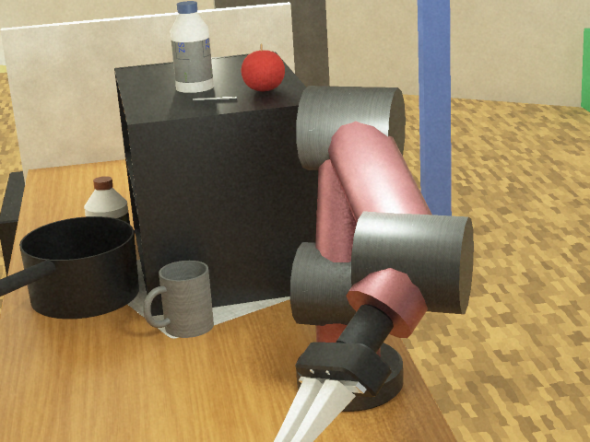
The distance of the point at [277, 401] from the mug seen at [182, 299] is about 0.2 m.
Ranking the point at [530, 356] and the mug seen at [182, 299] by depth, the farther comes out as the point at [530, 356].
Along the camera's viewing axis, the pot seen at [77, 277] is 1.6 m out.
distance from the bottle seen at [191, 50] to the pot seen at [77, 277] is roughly 0.4 m
